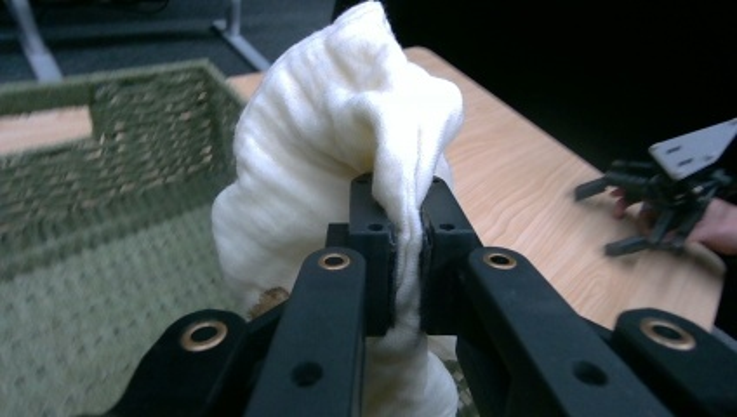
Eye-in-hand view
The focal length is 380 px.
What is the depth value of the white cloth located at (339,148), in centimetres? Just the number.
11.3

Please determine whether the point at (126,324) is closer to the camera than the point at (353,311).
no

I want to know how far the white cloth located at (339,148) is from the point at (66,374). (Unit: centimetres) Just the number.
24.5

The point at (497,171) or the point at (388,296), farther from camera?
point at (497,171)

